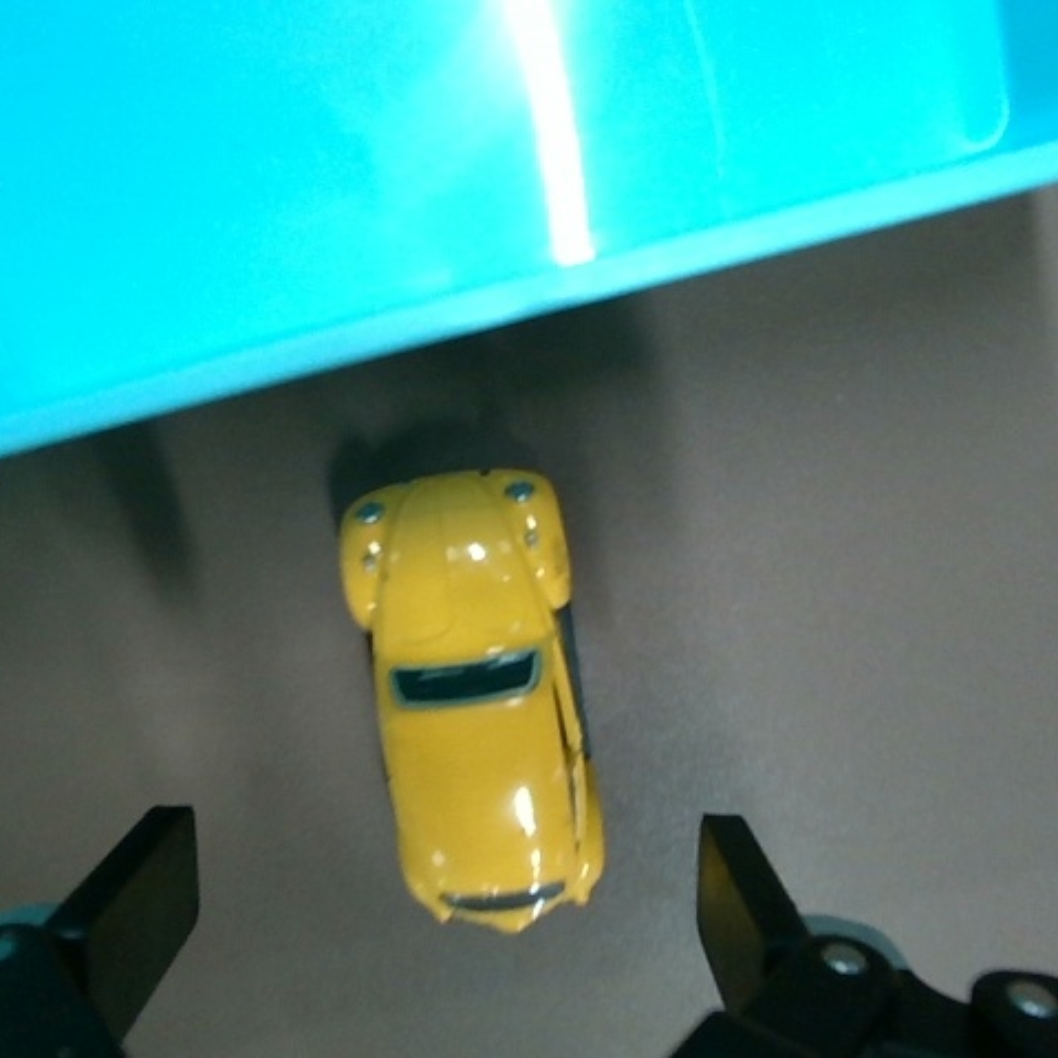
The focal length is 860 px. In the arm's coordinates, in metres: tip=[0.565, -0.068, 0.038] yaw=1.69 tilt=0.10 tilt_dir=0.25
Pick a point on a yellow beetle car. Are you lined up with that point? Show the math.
Yellow beetle car: pixel (455, 560)
Spot straight below the gripper: (451, 829)
Gap right in the image ≈ 0.002 m
Gap up in the image ≈ 0.055 m
Image right, in the arm's axes = (cos(yaw), sin(yaw)) = (cos(1.69), sin(1.69)) = (-0.119, 0.993)
Image up, in the arm's axes = (-sin(yaw), cos(yaw)) = (-0.993, -0.119)
Move = gap right × image right + gap up × image up = 0.002 × (-0.119, 0.993) + 0.055 × (-0.993, -0.119) = (-0.055, -0.005) m
Target = tip + move = (0.565, -0.068) + (-0.055, -0.005) = (0.510, -0.073) m
Length of the move = √((-0.055)² + (-0.005)²) = 0.055 m
Lined up (within 0.02 m)? 0.055 ≥ 0.02, so no
